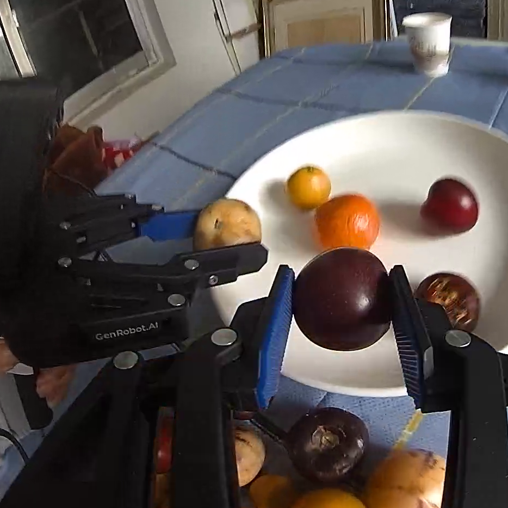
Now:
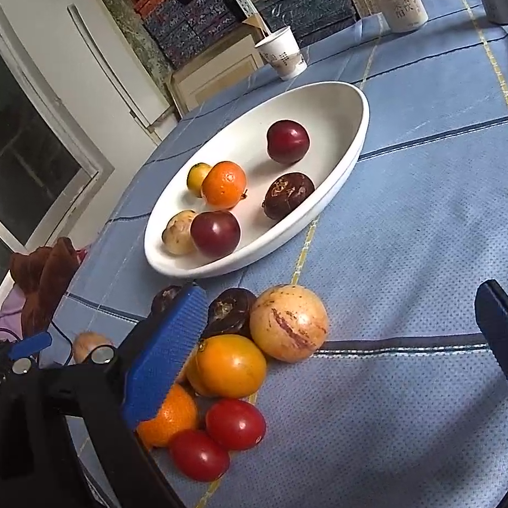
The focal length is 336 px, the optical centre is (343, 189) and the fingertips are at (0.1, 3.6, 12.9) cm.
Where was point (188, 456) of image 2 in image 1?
out of view
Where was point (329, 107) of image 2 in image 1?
[503, 180]
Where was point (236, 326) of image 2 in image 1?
[342, 471]
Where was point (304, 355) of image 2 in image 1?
out of view
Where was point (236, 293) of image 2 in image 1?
[347, 425]
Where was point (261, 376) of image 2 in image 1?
out of view
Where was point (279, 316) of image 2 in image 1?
out of view
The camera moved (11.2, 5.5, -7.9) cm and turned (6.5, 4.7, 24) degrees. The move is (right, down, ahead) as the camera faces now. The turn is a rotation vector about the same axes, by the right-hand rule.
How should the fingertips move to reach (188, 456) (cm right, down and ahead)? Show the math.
In image 1: out of view, so can't triangulate
Depth ≈ 11.3 cm
Right of the camera ≈ -7.6 cm
Down from the camera ≈ 13.2 cm
Offset = (right, down, depth) - fingertips = (-7.6, 13.2, 11.3) - (0.1, 3.6, 12.9) = (-7.7, 9.6, -1.6) cm
Would closing now pinch that exact spot? no
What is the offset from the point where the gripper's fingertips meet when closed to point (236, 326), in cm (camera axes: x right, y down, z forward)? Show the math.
In image 1: (342, 471)
Lens distortion: too large to triangulate
Depth ≈ 18.4 cm
Right of the camera ≈ -6.4 cm
Down from the camera ≈ 8.3 cm
Offset = (right, down, depth) - fingertips = (-6.4, 8.3, 18.4) - (0.1, 3.6, 12.9) = (-6.5, 4.7, 5.5) cm
Would closing now pinch that exact spot? no
